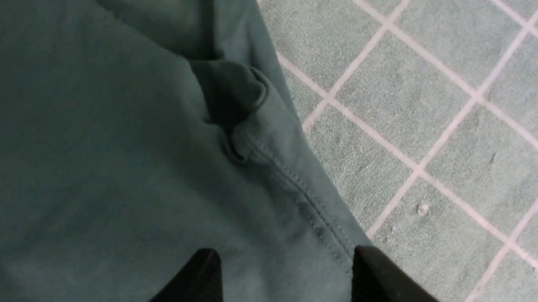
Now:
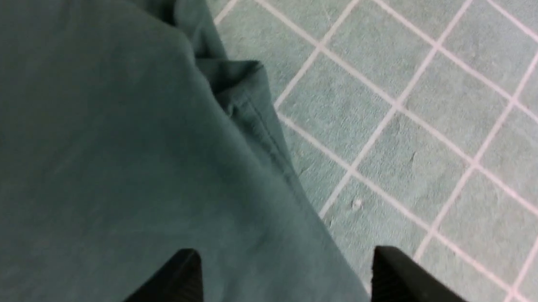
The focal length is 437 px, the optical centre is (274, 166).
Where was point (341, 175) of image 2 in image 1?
[406, 176]
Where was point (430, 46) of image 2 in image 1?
[520, 27]
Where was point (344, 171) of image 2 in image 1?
[410, 170]
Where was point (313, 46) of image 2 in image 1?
[379, 23]
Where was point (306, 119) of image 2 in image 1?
[367, 110]
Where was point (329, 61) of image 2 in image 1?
[398, 42]
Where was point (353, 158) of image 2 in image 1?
[422, 156]
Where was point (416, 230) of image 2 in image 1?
[490, 241]
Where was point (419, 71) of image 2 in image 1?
[505, 55]
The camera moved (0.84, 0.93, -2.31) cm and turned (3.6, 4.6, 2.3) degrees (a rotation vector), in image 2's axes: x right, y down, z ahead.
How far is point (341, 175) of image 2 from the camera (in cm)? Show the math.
In image 1: (406, 176)
Lens distortion: small
Without the rotation = (406, 176) rotated by (-3.6, -4.6, -2.3) degrees = (370, 199)
Shift in x = 370 - 341 = 29 px
Pixels from centre = 370 - 274 = 96 px
Depth = (focal length * move right - pixels from centre * move ahead) / shift = (437 * 0.84 - 96 * (-2.31)) / 29 = (367.08 - (-221.76)) / 29 = 588.84 / 29 = 20.3 cm
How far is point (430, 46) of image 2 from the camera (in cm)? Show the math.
In image 1: (520, 27)
Lens distortion: small
Without the rotation = (520, 27) rotated by (-3.6, -4.6, -2.3) degrees = (467, 53)
Shift in x = 467 - 430 = 37 px
Pixels from centre = 467 - 274 = 193 px
Depth = (focal length * move right - pixels from centre * move ahead) / shift = (437 * 0.84 - 193 * (-2.31)) / 37 = (367.08 - (-445.83)) / 37 = 812.91 / 37 = 22.0 cm
